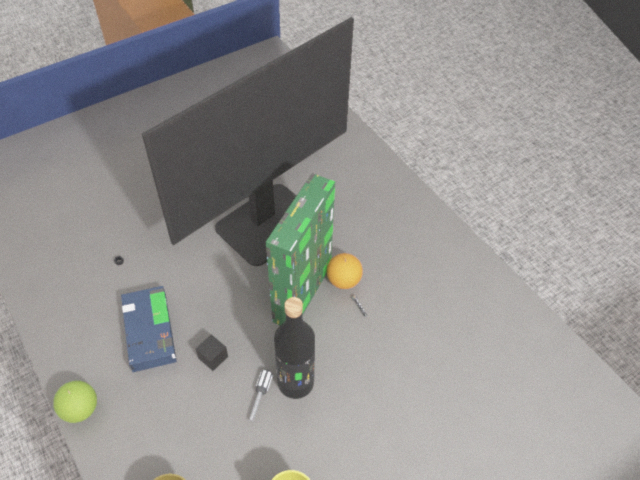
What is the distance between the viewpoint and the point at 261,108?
51.94 inches

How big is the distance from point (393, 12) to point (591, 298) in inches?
71.01

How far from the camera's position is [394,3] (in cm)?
340.8

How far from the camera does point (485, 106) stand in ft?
9.641

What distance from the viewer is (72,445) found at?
127.9 cm

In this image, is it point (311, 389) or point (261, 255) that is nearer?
point (311, 389)

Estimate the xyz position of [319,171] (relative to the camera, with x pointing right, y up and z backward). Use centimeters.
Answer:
(-0.1, 17.9, -172.8)

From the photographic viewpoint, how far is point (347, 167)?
1.738 m

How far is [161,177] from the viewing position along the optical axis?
1.233 m

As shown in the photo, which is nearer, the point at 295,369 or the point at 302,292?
the point at 295,369

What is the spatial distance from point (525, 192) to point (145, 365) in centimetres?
178.8

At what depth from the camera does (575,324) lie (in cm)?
226.8

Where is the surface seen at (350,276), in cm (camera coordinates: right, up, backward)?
(6.7, -8.0, -145.5)

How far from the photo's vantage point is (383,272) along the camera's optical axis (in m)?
1.537

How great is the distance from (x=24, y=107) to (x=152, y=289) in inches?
27.08

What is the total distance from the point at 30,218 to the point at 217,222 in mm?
459

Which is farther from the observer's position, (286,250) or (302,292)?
(302,292)
